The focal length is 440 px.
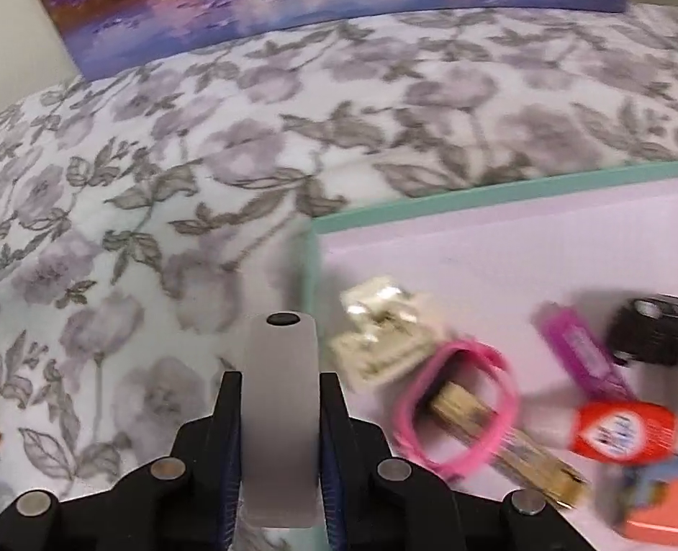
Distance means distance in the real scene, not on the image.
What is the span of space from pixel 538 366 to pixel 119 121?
1.279 feet

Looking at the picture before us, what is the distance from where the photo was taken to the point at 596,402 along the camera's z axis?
0.169 metres

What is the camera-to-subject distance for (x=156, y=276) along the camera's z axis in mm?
268

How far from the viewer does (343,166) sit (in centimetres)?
27.9

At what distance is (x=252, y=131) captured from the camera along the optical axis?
1.031ft

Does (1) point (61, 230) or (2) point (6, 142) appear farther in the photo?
(2) point (6, 142)

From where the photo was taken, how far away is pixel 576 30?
1.027ft

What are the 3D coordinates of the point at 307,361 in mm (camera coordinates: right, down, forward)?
(-8, 22, 109)

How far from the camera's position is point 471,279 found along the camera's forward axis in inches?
9.02

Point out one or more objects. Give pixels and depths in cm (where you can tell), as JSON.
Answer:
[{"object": "pink wristband", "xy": [456, 409], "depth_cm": 18.0}, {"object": "red bottle", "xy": [626, 431], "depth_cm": 15.2}, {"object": "black toy car", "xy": [665, 330]}, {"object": "translucent white wristband", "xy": [281, 409], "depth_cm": 10.1}, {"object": "pink lighter", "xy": [582, 346], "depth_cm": 19.1}, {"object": "cream clip", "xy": [377, 330], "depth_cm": 18.0}]

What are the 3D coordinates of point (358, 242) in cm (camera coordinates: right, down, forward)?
(1.1, -1.8, 24.6)

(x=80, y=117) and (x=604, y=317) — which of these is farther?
(x=80, y=117)

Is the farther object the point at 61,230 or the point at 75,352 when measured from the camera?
the point at 61,230

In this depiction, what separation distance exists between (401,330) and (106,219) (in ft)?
0.770

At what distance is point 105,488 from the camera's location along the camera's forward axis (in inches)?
8.16

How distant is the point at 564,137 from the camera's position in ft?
0.859

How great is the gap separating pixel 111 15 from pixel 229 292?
1.096 feet

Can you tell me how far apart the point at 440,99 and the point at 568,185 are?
0.390ft
